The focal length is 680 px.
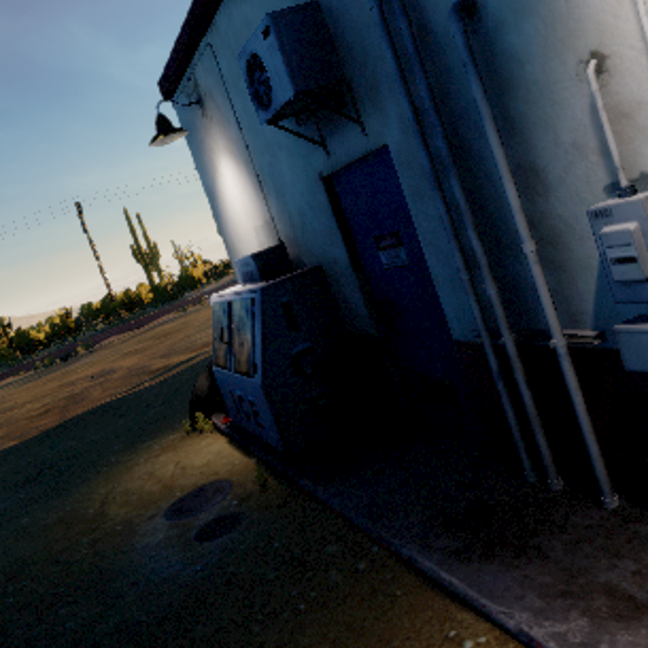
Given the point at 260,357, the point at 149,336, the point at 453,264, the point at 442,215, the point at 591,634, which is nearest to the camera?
the point at 591,634

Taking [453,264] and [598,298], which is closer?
[598,298]

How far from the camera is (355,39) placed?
431cm

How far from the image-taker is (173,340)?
21.7m

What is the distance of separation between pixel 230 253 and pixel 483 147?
5.53 m

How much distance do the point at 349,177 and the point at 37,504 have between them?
6.20m

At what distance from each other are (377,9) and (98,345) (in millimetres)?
27769

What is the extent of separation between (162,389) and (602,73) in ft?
38.3

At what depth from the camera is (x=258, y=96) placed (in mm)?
5015

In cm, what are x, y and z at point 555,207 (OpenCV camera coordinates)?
(107, -56, 336)

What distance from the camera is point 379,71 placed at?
4211 millimetres

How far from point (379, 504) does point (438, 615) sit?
3.95 ft

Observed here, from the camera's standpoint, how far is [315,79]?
4.43m

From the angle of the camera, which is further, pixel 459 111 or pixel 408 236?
pixel 408 236

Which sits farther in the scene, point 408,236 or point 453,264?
point 408,236

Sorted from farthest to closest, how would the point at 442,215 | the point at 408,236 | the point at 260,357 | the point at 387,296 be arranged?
1. the point at 260,357
2. the point at 387,296
3. the point at 408,236
4. the point at 442,215

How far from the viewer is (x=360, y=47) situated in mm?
4297

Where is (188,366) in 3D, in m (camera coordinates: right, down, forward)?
(-3.19, 0.96, 15.41)

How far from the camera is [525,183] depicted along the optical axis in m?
3.47

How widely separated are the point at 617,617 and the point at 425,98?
2.58 metres

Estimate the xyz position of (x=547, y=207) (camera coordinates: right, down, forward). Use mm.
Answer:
(1051, -568, 3405)

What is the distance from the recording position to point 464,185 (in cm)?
391

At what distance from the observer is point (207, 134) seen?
7.78 meters
